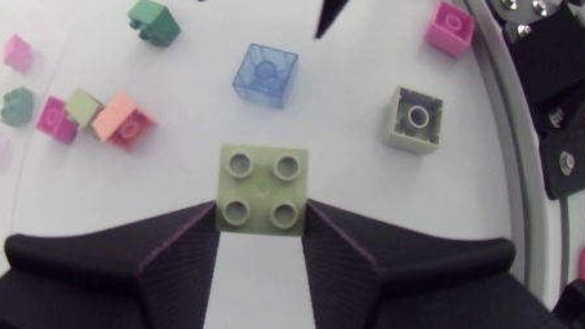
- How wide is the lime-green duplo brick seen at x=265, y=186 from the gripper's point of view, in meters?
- about 0.03 meters
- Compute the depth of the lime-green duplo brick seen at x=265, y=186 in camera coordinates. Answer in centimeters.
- about 10 centimeters
